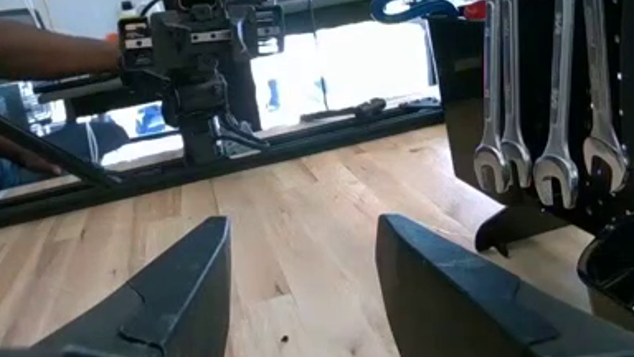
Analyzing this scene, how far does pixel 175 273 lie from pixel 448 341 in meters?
0.040

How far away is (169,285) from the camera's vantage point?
74 mm

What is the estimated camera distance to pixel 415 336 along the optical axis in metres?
0.091

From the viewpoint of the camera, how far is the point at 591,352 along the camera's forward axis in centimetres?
6.0

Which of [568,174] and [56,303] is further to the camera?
[56,303]

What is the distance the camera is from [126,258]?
56.4 cm

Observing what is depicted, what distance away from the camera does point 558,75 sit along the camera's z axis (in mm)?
267

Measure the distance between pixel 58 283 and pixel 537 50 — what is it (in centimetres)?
48.2

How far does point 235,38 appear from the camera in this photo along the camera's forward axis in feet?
1.794

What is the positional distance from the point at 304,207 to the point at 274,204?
0.139 feet

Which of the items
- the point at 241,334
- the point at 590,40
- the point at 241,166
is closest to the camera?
the point at 590,40

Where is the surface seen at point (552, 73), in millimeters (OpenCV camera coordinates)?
(112, -51, 269)

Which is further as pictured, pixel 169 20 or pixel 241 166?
pixel 241 166

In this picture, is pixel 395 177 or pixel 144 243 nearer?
pixel 144 243

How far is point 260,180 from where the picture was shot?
2.360ft

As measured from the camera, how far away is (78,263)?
0.569 meters

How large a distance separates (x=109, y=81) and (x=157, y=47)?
31.9 centimetres

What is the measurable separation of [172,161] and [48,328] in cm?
37.2

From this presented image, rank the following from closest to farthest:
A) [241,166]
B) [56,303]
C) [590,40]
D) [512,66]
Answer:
[590,40] < [512,66] < [56,303] < [241,166]

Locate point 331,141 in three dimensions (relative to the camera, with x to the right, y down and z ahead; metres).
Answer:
(0.018, -0.056, 0.801)

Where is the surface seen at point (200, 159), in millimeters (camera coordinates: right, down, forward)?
(-169, -28, 762)

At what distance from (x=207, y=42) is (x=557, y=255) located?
0.393 metres

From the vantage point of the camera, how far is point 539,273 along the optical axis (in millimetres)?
436
